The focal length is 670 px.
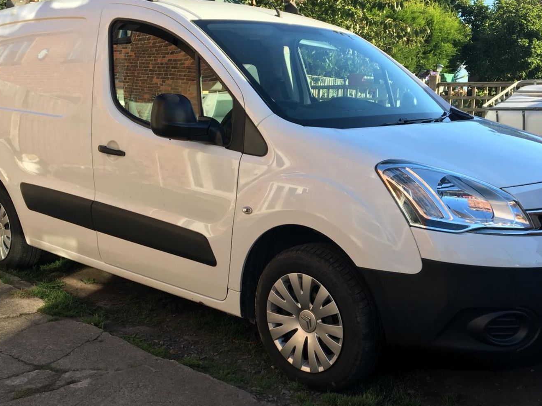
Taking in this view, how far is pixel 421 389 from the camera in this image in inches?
134

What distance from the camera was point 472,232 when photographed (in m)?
2.80

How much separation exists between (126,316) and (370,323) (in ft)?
6.76

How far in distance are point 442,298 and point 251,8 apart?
2452mm

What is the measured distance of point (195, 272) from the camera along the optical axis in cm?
372

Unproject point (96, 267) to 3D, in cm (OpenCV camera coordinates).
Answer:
(-115, 43, 447)

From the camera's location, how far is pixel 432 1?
32445 mm

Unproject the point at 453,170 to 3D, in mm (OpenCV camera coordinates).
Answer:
(822, -145, 2995)

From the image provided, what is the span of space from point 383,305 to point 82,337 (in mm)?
1944

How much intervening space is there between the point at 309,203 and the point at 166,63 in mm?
1350

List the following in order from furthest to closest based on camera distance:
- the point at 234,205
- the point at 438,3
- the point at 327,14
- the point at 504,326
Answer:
the point at 438,3
the point at 327,14
the point at 234,205
the point at 504,326

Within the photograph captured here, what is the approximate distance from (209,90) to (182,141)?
32 centimetres

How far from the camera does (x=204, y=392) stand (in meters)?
3.25

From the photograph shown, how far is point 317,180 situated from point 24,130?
2.55 meters

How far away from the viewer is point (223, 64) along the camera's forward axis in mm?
3590

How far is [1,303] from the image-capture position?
459 cm

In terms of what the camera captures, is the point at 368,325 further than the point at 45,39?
No

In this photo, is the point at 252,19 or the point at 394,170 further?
the point at 252,19

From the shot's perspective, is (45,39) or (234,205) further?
(45,39)

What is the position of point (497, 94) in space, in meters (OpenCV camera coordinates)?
(3.33, -1.60, 9.84)

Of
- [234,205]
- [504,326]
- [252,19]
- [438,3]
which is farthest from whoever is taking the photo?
[438,3]

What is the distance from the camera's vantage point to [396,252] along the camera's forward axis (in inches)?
113

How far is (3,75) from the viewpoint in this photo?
16.4ft
